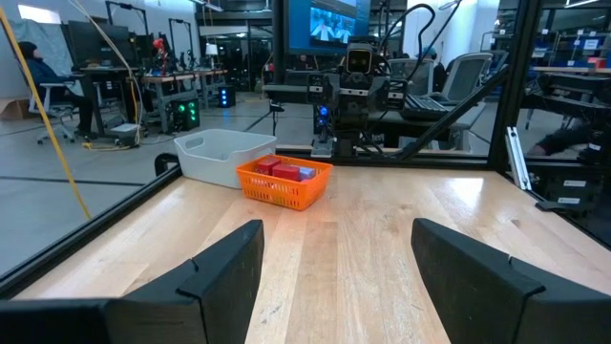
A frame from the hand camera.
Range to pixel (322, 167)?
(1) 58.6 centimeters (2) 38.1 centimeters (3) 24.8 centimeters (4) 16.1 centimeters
1
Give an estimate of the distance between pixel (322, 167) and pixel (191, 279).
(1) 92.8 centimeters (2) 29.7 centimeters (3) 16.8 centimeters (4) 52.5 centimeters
4
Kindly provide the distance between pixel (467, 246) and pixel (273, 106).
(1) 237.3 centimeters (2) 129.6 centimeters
2
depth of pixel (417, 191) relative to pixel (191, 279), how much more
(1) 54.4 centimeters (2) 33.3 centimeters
1
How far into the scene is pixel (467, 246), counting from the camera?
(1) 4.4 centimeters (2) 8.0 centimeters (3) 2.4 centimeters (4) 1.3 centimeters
2
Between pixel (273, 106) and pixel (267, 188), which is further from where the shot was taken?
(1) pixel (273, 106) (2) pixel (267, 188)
1
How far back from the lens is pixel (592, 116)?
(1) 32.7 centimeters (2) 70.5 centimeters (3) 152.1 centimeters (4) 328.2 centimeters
2
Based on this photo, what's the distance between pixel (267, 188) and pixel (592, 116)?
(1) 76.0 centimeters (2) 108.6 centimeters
1
